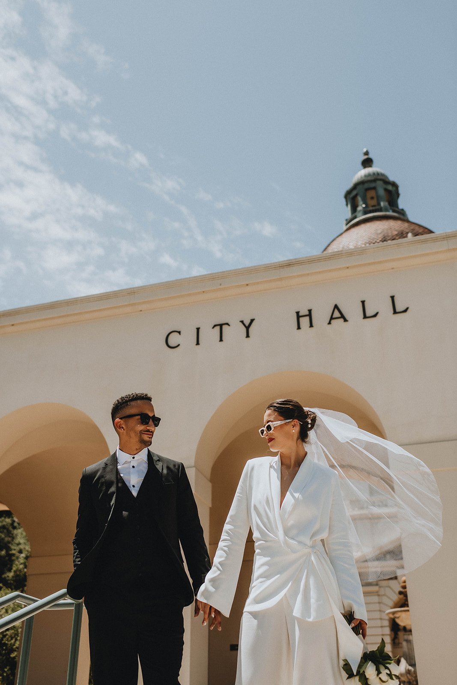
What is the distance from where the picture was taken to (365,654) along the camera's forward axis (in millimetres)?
2889

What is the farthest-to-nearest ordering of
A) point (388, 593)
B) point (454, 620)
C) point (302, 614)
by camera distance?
1. point (388, 593)
2. point (454, 620)
3. point (302, 614)

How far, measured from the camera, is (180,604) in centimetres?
314

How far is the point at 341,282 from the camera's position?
782 centimetres

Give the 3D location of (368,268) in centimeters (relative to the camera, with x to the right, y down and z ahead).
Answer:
(175, -93, 773)

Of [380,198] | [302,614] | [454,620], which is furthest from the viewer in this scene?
[380,198]

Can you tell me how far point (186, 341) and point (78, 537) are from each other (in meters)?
4.92

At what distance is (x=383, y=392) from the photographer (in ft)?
23.1

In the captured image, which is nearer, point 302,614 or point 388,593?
point 302,614

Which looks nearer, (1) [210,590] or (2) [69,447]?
(1) [210,590]

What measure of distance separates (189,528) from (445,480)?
12.8 ft

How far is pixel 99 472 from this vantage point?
3.46 metres

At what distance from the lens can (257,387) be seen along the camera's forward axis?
784cm

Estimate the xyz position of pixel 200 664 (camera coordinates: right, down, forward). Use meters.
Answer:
(-0.31, 3.49, 6.67)

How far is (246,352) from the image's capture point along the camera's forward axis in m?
7.77

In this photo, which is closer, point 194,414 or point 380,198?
point 194,414

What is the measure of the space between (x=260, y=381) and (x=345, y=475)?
3781mm

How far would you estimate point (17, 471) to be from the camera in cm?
1178

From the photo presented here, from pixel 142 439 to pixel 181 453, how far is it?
4037 mm

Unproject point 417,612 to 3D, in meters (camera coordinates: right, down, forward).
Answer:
(1.81, 2.59, 5.90)

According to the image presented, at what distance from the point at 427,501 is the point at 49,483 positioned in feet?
31.3

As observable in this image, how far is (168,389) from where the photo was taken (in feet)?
25.8

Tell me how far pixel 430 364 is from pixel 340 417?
3.10 metres
